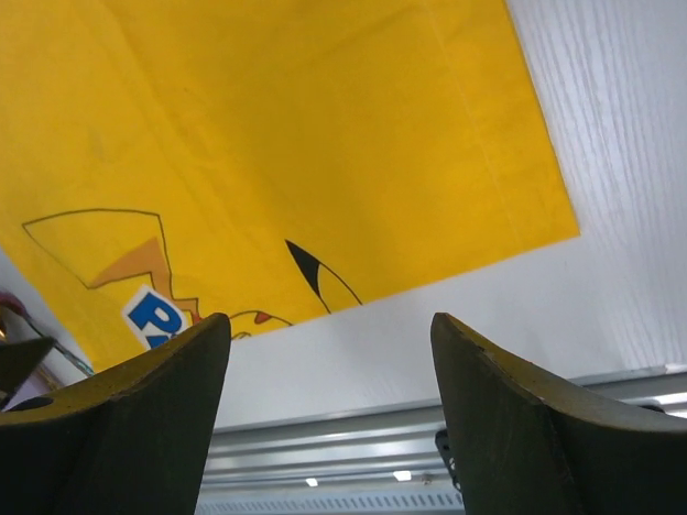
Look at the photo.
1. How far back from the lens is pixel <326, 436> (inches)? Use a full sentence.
The camera sees pixel <326, 436> at a depth of 19.1in.
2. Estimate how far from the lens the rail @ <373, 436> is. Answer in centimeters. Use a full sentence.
The distance from the camera to the rail @ <373, 436> is 46.4cm.
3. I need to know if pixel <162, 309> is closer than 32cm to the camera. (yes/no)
No
